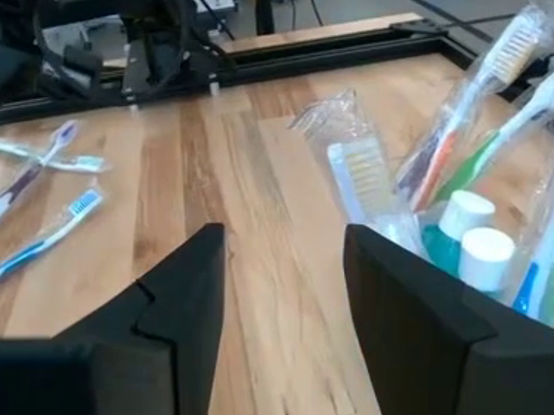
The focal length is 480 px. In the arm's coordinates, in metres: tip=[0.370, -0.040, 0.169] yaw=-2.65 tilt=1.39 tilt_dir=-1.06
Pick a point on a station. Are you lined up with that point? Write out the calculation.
Station: at (511, 189)
Where the gripper would land if lowered straight down: below the picture
Error right in the picture ≈ 0.197 m
Error up in the picture ≈ 0.247 m
Picture right, in the arm's axes = (cos(yaw), sin(yaw)) = (cos(-2.65), sin(-2.65)) = (-0.882, -0.472)
Picture up, in the arm's axes = (-sin(yaw), cos(yaw)) = (0.472, -0.882)
Move = error right × picture right + error up × picture up = 0.197 × (-0.882, -0.472) + 0.247 × (0.472, -0.882) = (-0.057, -0.311) m
Target = tip + move = (0.370, -0.040) + (-0.057, -0.311) = (0.313, -0.351) m
Length of the move = √((-0.057)² + (-0.311)²) = 0.316 m
Lined up (within 0.02 m)? 0.316 ≥ 0.02, so no
